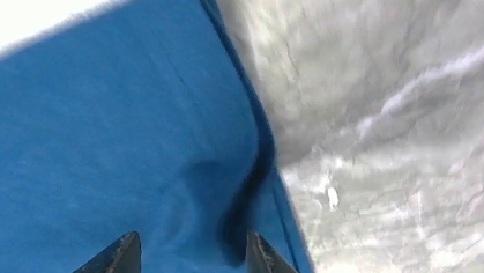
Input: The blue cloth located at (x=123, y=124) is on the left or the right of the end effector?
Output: left
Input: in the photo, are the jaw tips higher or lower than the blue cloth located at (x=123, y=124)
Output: lower
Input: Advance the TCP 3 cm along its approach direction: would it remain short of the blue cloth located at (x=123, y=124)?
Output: yes
